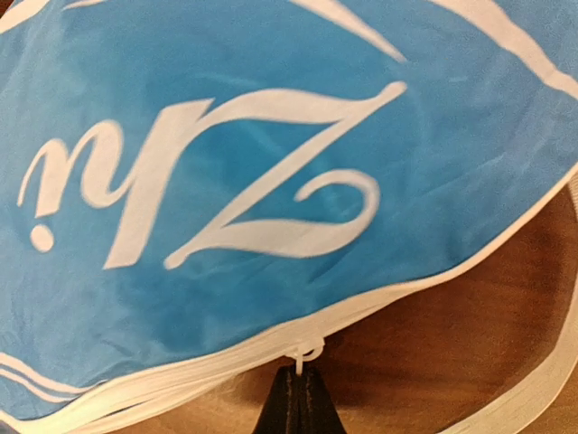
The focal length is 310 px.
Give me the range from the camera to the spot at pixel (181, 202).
Close to 0.096 meters.
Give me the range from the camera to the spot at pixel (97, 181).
Close to 0.099 meters.
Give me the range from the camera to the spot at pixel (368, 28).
Close to 0.089 meters.
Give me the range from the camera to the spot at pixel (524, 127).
Close to 0.091 meters.
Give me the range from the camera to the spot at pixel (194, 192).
Close to 0.095 meters.
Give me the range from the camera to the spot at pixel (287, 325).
Close to 0.092 meters.
